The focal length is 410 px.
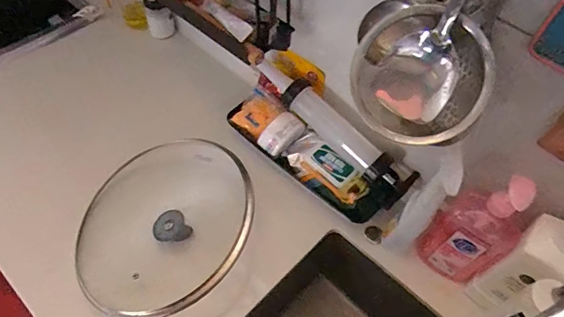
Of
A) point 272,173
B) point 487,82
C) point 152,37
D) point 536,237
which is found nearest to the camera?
point 487,82

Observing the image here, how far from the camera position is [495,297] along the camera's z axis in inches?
25.18

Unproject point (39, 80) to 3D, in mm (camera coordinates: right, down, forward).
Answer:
(-597, -191, 1017)

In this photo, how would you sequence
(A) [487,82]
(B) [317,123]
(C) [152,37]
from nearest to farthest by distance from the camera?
1. (A) [487,82]
2. (B) [317,123]
3. (C) [152,37]

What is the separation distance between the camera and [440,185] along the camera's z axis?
1.981 ft

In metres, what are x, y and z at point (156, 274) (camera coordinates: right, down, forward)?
(-0.208, 0.192, 0.681)

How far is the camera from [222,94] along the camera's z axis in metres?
1.039

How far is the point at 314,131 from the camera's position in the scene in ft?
2.714

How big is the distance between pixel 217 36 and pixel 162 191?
0.976 feet

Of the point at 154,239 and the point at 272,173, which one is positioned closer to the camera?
the point at 154,239

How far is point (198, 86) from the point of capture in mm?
1101

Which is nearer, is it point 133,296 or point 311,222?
point 133,296

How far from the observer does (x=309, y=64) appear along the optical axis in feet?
2.601

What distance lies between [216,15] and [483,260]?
0.590 metres

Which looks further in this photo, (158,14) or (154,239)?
(158,14)

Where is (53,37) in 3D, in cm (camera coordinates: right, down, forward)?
(-54.4, -28.7, 98.4)

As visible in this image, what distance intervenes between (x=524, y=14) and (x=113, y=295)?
2.262 feet

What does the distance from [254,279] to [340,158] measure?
1.068ft

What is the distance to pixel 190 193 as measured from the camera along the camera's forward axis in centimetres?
74.1

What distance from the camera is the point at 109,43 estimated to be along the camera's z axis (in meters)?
1.037

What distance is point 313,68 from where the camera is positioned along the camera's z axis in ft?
2.623

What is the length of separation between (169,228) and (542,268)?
571 millimetres

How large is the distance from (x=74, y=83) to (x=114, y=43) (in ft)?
0.577
